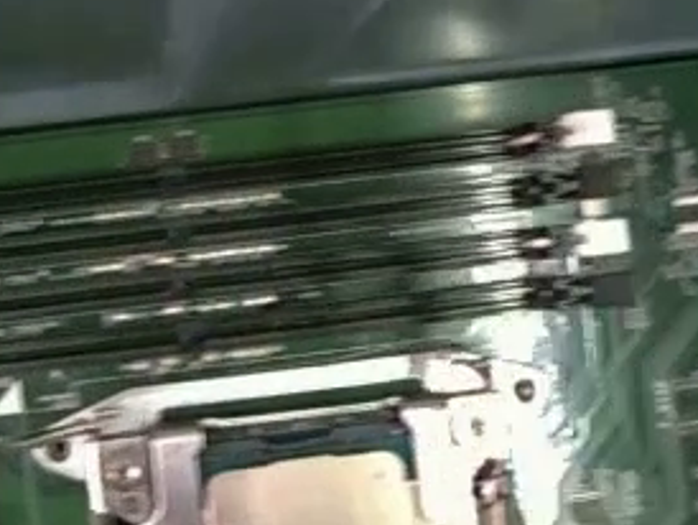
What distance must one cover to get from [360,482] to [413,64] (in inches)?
3.16

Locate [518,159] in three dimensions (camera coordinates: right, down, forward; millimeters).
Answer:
(33, -21, 210)

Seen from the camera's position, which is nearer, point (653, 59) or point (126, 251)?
point (126, 251)

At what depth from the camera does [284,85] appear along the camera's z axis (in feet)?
0.638

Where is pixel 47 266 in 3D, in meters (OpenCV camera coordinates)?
(-0.059, 0.001, 0.193)

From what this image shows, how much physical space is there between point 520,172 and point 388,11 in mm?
68

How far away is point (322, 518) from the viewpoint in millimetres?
197

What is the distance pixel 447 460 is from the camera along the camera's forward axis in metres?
0.204

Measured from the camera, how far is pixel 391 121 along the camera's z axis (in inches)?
8.18

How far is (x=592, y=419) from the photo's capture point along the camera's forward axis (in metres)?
0.218

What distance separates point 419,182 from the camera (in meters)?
0.208

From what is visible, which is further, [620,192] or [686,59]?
[686,59]

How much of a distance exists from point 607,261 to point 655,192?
0.094 feet

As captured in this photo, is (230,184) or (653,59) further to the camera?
(653,59)

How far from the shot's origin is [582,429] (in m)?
0.217

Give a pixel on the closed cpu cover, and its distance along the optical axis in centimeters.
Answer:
[136, 513], 19.3 centimeters

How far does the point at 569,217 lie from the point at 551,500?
0.058 meters

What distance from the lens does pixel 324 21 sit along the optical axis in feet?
0.499
